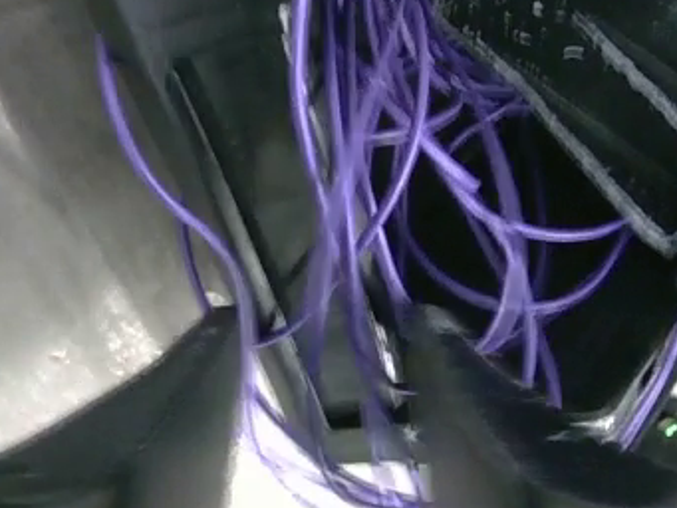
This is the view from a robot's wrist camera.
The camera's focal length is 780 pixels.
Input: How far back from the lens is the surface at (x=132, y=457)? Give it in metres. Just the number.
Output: 0.078
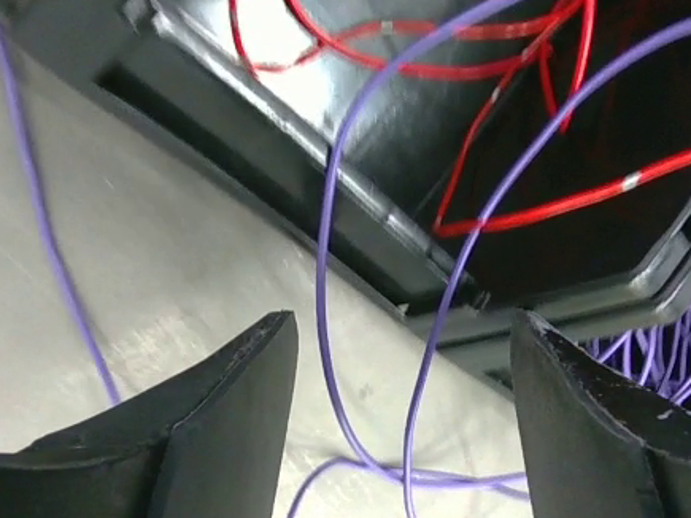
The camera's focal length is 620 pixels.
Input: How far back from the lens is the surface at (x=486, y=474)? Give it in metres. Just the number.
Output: 0.246
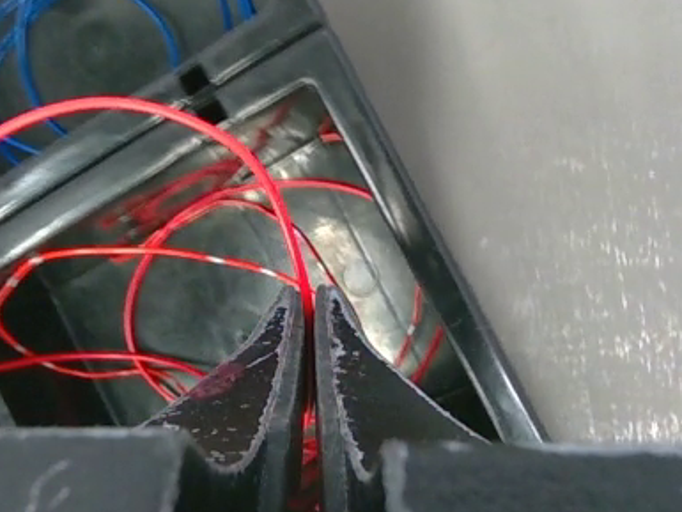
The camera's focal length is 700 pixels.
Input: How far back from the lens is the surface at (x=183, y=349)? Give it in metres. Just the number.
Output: 0.260
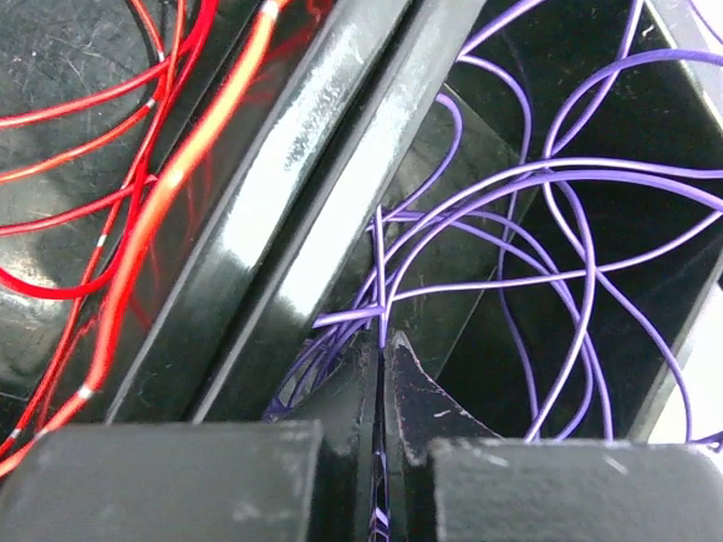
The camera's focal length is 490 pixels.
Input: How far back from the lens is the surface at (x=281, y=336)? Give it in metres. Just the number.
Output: 0.071
